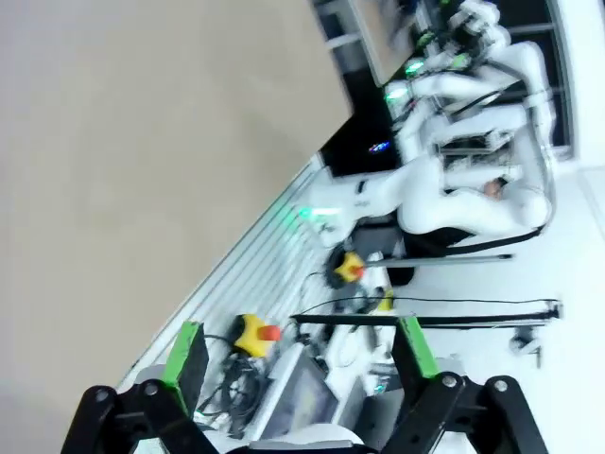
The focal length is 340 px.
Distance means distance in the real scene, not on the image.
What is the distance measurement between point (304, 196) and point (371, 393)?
0.883 metres

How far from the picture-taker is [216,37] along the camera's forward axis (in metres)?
0.569

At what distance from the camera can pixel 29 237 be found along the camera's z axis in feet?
0.998

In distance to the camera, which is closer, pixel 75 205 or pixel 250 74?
pixel 75 205

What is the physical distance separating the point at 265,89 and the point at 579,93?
428.1 cm

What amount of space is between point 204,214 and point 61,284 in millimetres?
259

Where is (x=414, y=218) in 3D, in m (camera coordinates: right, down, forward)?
(0.298, -0.035, 0.873)

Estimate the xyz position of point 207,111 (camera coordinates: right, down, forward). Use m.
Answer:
(-0.162, -0.209, 0.553)

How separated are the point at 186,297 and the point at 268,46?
0.573 m

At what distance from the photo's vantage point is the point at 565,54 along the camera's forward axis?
9.155ft

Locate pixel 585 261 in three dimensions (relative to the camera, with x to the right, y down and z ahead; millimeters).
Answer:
(2402, 246, 2188)

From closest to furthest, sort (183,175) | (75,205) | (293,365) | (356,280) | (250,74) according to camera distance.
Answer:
(75,205)
(183,175)
(250,74)
(293,365)
(356,280)

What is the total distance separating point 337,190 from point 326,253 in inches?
9.13

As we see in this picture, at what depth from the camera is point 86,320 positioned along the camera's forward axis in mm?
358

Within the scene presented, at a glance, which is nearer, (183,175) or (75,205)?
(75,205)

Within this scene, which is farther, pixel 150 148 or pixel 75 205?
pixel 150 148

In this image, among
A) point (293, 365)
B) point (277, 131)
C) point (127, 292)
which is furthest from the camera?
point (293, 365)

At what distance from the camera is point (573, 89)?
2.925m

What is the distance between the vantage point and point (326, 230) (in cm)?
108.0

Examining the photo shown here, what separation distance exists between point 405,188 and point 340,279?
41.5 cm

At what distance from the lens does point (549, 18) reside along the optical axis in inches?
109.91

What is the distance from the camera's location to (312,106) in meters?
0.855

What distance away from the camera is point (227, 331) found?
2.492ft
